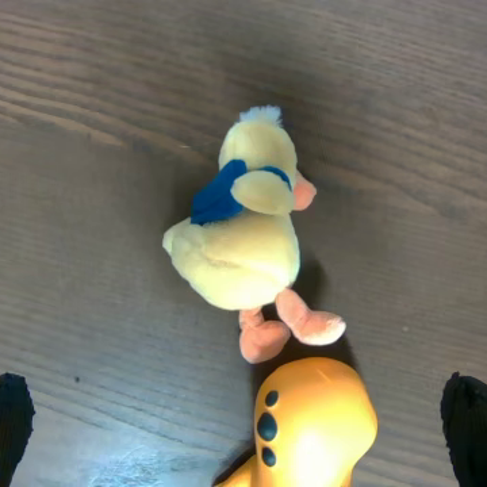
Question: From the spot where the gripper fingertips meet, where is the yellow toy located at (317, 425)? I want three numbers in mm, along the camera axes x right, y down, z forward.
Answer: (44, 57, 123)

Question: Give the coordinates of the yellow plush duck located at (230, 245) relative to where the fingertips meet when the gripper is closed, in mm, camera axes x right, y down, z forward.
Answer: (0, -33, 134)

